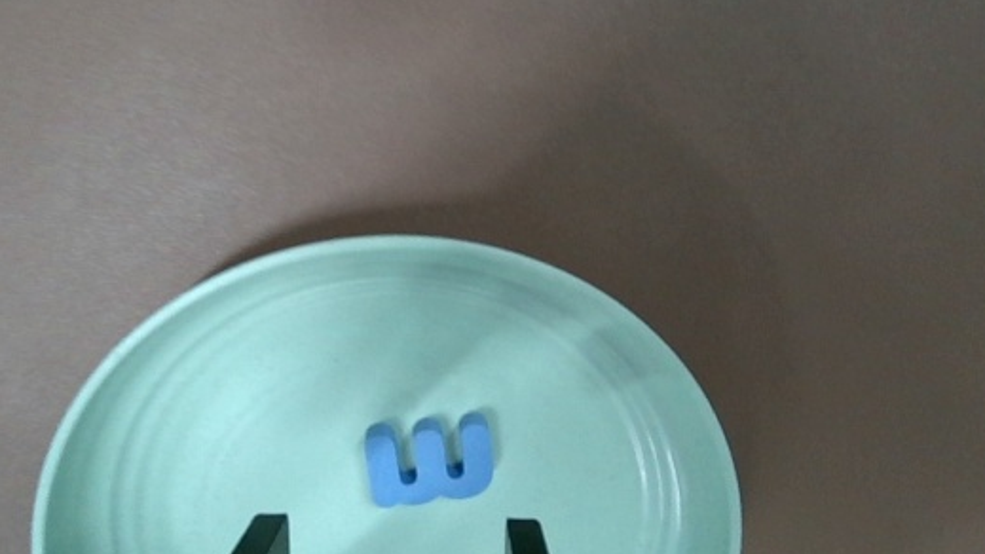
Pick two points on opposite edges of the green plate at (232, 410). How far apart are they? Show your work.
True span ≈ 19.0 cm
Edges: (38, 492), (737, 492)
Apparent span = 737 − 38 = 699 px
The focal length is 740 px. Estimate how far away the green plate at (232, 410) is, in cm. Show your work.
Distance = focal length × true span ÷ apparent span = 740 × 19.0 ÷ 699 = 20.1 cm
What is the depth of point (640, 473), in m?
0.223
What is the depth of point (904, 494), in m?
0.242
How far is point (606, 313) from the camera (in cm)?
18.9
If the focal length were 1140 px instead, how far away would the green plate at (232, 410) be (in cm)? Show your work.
Distance = focal length × true span ÷ apparent span = 1140 × 19.0 ÷ 699 = 31.0 cm
